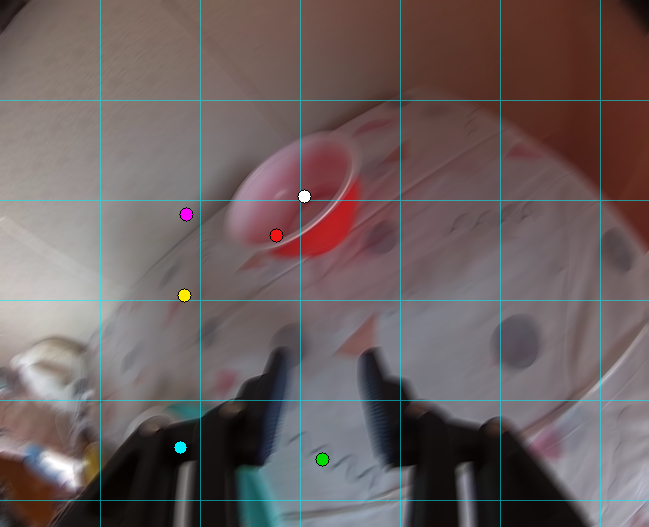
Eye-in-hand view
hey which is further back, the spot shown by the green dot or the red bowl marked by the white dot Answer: the red bowl marked by the white dot
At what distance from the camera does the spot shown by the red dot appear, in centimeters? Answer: 24.0 cm
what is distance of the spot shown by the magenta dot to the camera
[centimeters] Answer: 36.0 cm
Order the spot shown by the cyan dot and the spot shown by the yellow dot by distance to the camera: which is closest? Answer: the spot shown by the cyan dot
